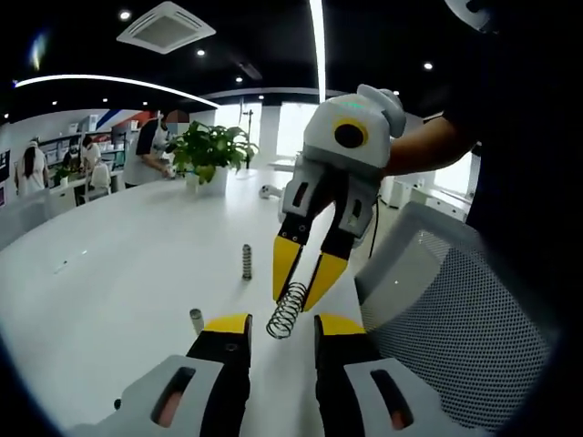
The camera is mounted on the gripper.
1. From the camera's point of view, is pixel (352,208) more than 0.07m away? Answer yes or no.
yes
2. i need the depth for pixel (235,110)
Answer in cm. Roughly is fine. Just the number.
492
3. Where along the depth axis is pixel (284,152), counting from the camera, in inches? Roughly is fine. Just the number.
200
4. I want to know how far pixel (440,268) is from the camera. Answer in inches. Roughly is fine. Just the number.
7
